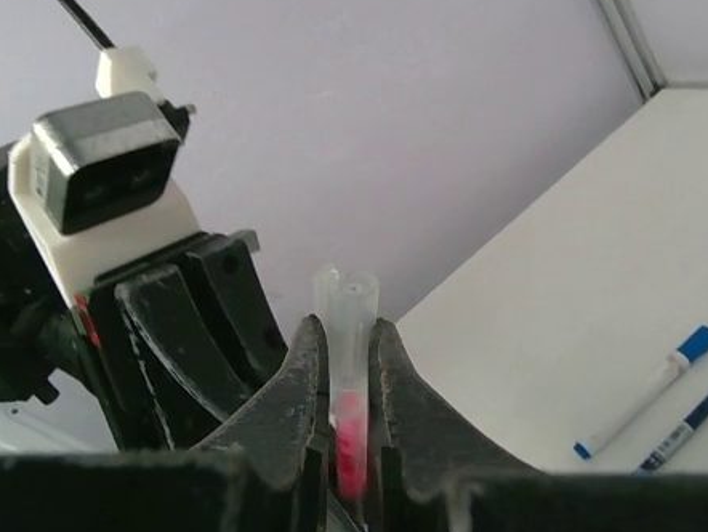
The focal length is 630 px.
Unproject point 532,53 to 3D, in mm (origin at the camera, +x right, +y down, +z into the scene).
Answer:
(241, -287, 835)

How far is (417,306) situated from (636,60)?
0.474m

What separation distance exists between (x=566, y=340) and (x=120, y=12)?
576 millimetres

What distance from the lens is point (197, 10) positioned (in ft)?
2.283

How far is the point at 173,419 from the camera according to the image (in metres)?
0.231

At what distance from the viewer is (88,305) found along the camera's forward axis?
21.3 centimetres

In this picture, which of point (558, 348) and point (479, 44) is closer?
point (558, 348)

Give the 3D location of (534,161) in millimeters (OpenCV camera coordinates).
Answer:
(255, -148, 878)

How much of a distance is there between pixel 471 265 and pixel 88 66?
1.648 ft

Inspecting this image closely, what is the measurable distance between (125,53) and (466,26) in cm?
65.1

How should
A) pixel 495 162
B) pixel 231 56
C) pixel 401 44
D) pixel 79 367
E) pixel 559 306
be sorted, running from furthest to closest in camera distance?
pixel 495 162, pixel 401 44, pixel 231 56, pixel 559 306, pixel 79 367

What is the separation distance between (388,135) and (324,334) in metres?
0.694

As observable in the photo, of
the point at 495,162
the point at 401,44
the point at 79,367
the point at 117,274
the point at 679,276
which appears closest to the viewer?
the point at 117,274

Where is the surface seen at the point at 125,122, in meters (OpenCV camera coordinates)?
(-0.075, -0.047, 0.205)

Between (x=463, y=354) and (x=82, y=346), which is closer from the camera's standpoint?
(x=82, y=346)

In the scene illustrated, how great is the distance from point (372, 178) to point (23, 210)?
24.35 inches

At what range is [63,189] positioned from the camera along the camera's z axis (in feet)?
0.638

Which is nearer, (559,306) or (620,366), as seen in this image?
(620,366)

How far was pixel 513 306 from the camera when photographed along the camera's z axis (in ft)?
2.228

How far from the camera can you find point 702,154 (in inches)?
26.76

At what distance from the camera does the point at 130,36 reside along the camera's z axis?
68.2cm

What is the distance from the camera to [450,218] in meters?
0.861

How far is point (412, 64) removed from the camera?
78.8 centimetres
